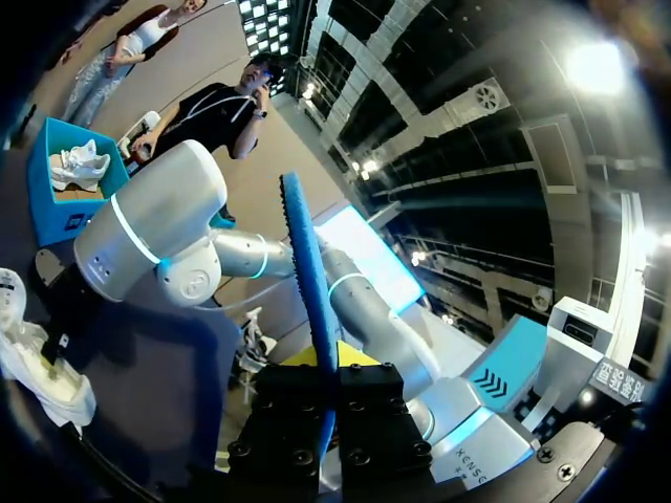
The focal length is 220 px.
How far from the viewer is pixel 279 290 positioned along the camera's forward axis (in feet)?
6.918

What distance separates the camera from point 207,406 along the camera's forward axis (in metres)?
0.440

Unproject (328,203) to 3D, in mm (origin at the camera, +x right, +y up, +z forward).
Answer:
(-52, 552, 2278)

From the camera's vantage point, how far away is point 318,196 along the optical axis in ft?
7.398

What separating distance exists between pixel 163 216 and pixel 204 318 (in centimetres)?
74.2

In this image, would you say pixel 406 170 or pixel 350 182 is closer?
pixel 406 170

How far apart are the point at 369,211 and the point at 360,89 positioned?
4.271 metres

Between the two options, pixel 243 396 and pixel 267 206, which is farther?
pixel 267 206

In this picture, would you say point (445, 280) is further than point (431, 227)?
Yes

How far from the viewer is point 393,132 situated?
4.634m

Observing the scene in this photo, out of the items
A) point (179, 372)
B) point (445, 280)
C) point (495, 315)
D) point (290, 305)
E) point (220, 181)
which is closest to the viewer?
point (220, 181)

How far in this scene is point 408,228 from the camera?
6.873 m

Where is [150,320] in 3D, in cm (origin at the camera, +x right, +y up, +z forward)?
(-52.5, -18.2, 45.6)

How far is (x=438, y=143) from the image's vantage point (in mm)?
3917

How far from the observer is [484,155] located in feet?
10.328

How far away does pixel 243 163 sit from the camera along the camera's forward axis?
83.70 inches

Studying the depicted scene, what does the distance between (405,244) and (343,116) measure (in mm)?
4696

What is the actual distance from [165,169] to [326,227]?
1831 millimetres

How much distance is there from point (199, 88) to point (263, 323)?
258.8cm

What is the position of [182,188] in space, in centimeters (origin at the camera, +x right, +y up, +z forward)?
(-14.2, 6.5, 16.7)

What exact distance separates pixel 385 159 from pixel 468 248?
130.92 inches

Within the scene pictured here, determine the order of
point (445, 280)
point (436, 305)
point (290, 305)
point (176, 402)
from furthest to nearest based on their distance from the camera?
point (436, 305) > point (445, 280) > point (290, 305) > point (176, 402)

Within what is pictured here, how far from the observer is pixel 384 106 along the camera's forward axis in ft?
13.784
